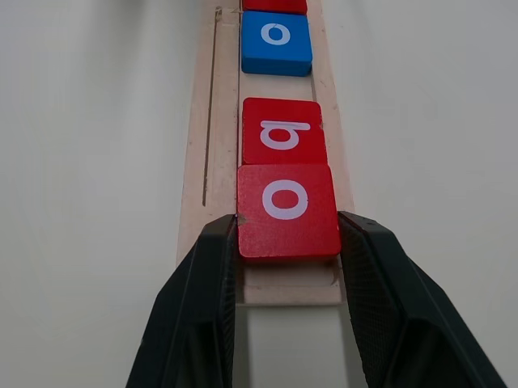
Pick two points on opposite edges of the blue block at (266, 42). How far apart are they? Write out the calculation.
Actual size ≈ 3.2 cm
Edges: (242, 41), (310, 45)
Size in the image = √((310 − 242)² + (45 − 41)²) = 68 px
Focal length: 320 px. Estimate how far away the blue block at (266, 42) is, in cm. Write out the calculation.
Depth = focal length × actual size / size in the image = 320 × 3.2 / 68 = 15.1 cm
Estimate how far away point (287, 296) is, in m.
0.104
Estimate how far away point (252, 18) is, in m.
0.150
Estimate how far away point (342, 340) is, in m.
0.105
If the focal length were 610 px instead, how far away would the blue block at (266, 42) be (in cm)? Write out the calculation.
Depth = focal length × actual size / size in the image = 610 × 3.2 / 68 = 28.7 cm
